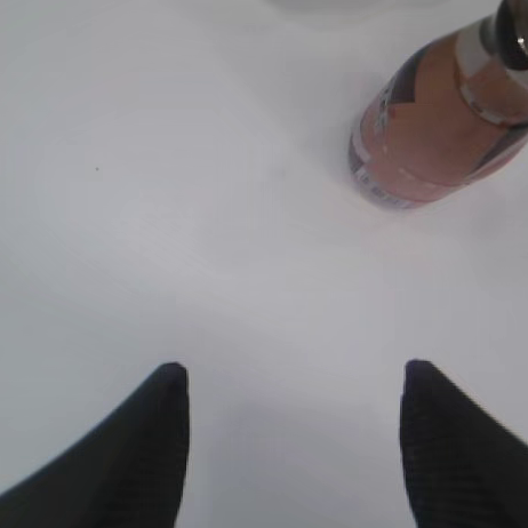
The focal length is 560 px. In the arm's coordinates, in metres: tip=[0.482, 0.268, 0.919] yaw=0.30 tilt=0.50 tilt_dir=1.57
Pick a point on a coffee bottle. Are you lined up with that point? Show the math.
Coffee bottle: pixel (468, 108)
Spot straight below the gripper: (240, 355)
Offset right in the image ≈ 0.063 m
Offset up in the image ≈ 0.086 m
Image right, in the arm's axes = (cos(yaw), sin(yaw)) = (cos(0.30), sin(0.30)) = (0.955, 0.296)
Image up, in the arm's axes = (-sin(yaw), cos(yaw)) = (-0.296, 0.955)
Move = offset right * image right + offset up * image up = 0.063 * (0.955, 0.296) + 0.086 * (-0.296, 0.955) = (0.035, 0.101) m
Target = tip + move = (0.482, 0.268) + (0.035, 0.101) = (0.517, 0.369) m
Distance to move = sqrt(0.035^2 + 0.101^2) = 0.107 m
Lined up (within 0.02 m)? 0.107 >= 0.02, so no
